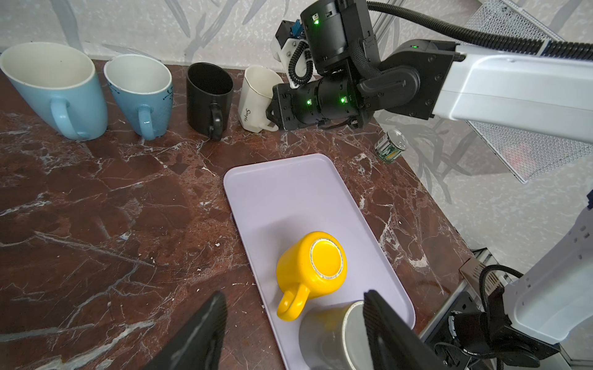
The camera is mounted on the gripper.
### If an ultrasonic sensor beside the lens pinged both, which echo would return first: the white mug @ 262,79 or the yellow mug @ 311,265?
the yellow mug

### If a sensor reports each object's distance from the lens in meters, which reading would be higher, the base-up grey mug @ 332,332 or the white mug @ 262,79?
the white mug

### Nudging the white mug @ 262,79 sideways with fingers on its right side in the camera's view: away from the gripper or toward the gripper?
away from the gripper

